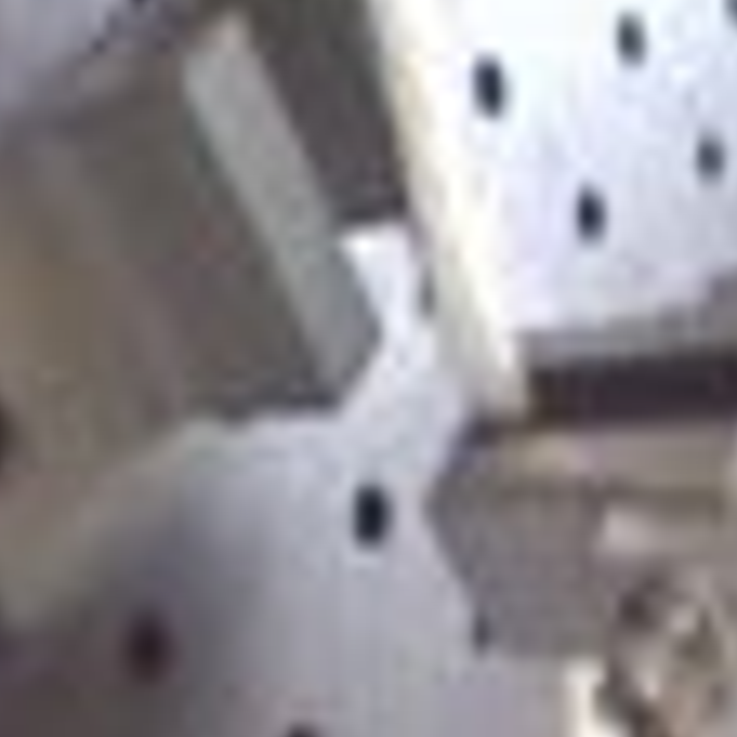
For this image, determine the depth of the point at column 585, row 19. The point at column 585, row 19 sits about 19.3 centimetres away.
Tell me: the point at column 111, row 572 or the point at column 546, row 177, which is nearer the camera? Looks like the point at column 111, row 572.
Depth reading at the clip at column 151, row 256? Approximately 13.0 centimetres.
